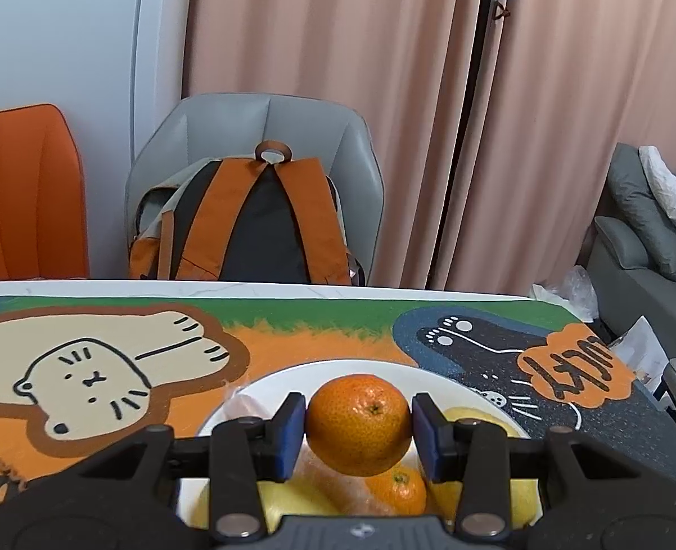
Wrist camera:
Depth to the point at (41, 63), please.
approx. 707 mm
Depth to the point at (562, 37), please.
approx. 1292 mm
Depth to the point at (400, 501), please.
approx. 188 mm
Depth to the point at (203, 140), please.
approx. 734 mm
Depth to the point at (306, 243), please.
approx. 644 mm
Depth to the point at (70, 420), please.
approx. 240 mm
